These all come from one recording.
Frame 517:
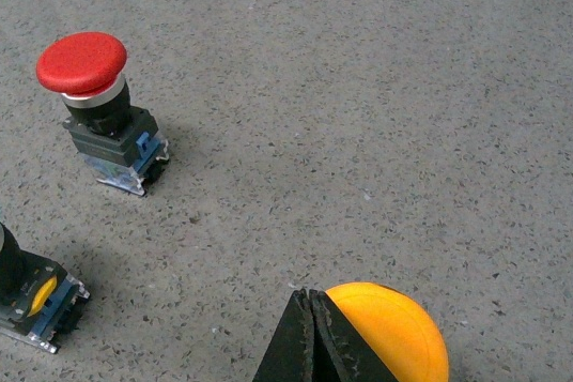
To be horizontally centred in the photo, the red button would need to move right.
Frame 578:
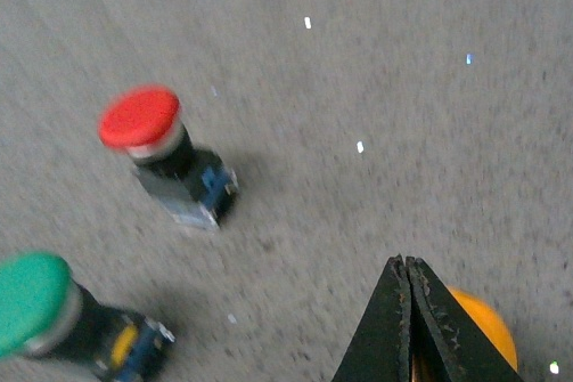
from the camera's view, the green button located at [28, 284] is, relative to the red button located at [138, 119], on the left.
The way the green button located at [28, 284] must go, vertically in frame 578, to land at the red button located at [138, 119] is up.
